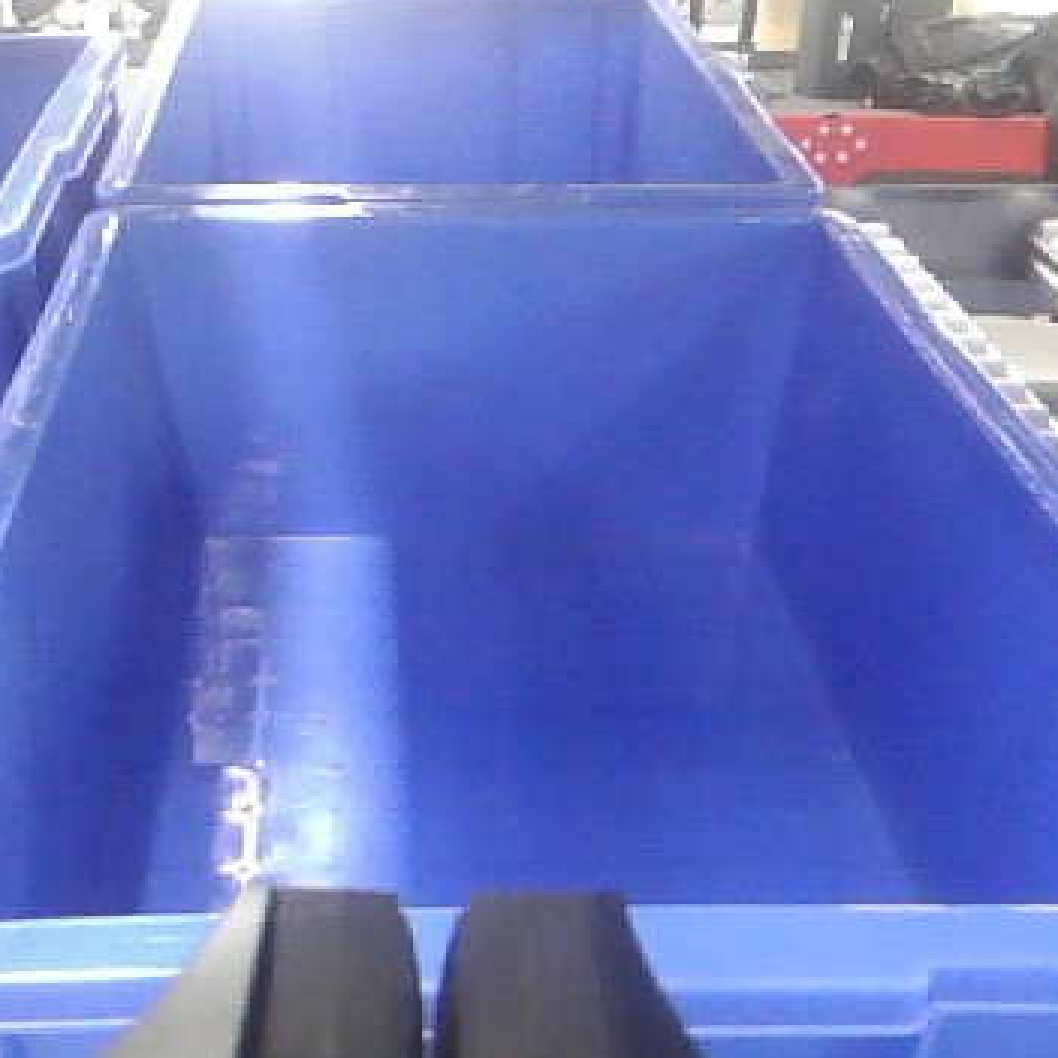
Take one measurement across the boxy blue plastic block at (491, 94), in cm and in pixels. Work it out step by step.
Real size ≈ 34.1 cm
Opposite edges: (140, 93), (752, 96)
Size in the image = √((752 - 140)² + (96 - 93)²) = 612 px
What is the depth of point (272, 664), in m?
0.675
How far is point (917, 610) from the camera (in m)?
0.558
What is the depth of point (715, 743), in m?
0.627
